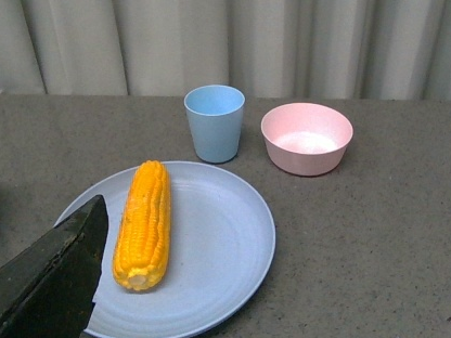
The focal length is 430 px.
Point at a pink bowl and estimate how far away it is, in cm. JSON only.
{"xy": [306, 138], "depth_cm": 61.1}
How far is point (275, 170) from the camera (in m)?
0.556
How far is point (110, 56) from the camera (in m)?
0.697
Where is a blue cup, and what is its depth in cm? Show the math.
Position in the image: (216, 120)
Edge pixels: (189, 124), (241, 124)
Size in the image = 241 - 189 = 52 px
True size: about 6.6 cm
Distance from the camera = focal length * true size / size in the image = 430 * 6.6 / 52 = 54.6 cm
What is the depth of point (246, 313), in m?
0.383
